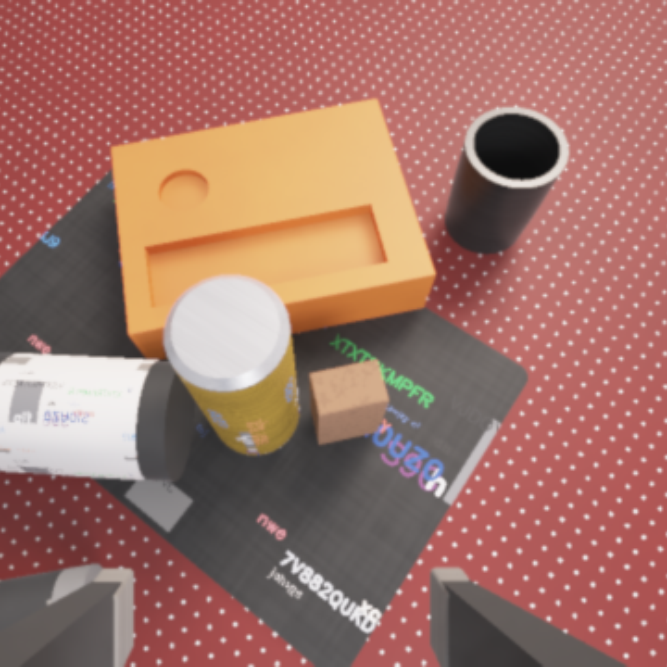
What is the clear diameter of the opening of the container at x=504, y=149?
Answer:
2in
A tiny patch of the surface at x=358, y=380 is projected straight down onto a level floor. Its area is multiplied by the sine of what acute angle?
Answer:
90 deg
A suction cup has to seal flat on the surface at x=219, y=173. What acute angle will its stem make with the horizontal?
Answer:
90 deg
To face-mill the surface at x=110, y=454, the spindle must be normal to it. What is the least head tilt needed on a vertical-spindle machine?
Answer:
50 deg
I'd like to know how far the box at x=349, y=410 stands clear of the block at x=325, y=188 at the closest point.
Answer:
2in
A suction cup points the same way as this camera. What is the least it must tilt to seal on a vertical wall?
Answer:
67 deg
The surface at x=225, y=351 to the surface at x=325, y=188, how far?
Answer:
7in
